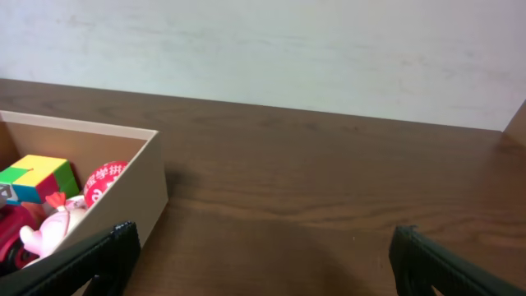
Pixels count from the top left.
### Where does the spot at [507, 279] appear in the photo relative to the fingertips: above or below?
Below.

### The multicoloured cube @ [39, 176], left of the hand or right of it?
left

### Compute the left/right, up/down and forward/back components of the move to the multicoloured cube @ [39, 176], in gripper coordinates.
Left: 24.0 centimetres / down: 7.6 centimetres / forward: 17.2 centimetres.

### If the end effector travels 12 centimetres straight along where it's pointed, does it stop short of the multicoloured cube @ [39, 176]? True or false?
True.

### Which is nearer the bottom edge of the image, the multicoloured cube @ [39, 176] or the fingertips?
The fingertips.

